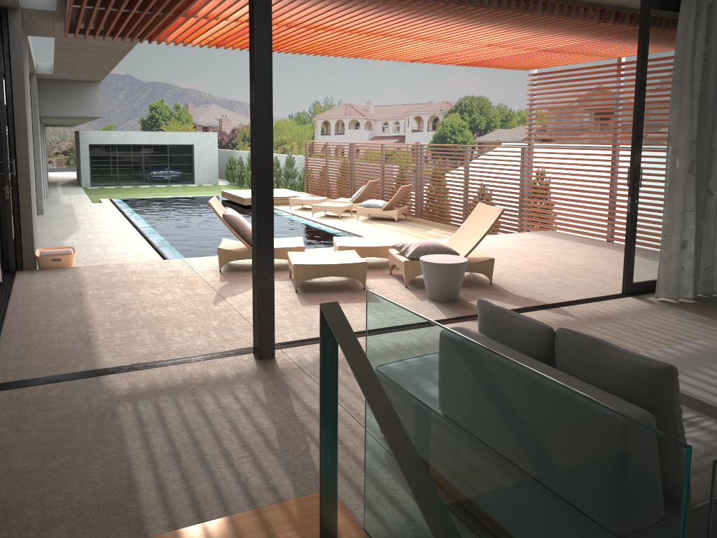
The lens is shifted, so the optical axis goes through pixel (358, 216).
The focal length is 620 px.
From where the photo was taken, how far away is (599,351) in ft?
6.78

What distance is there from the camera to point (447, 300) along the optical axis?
6002 mm

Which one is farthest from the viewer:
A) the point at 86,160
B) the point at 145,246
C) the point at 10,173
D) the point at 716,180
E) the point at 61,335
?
the point at 86,160

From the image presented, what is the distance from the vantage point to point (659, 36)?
6.06 meters

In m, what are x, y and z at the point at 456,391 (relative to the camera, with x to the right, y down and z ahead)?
(0.29, 0.52, 1.84)

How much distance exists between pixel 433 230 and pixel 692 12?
745 cm

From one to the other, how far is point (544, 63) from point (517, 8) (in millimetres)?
4197

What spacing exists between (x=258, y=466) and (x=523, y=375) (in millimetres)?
1808

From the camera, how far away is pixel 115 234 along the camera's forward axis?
38.8 feet

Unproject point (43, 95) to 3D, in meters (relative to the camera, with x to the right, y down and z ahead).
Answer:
(-7.95, -3.06, 15.59)

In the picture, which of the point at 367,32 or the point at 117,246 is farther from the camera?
the point at 117,246

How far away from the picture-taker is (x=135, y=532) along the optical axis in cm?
244

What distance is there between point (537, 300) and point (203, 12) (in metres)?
4.40

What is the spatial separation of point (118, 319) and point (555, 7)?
507cm

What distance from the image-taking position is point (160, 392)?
3.77 metres

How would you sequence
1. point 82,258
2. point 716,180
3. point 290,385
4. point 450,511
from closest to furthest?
point 450,511, point 290,385, point 716,180, point 82,258

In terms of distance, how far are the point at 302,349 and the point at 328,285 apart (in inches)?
82.2

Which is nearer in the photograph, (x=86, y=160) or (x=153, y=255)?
(x=153, y=255)

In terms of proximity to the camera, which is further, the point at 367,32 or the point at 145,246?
the point at 145,246

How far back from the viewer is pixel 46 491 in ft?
8.90

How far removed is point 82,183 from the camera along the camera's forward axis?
3064 cm

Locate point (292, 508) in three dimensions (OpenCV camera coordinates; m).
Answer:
(-0.28, 1.23, 2.61)

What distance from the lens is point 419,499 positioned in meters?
1.62
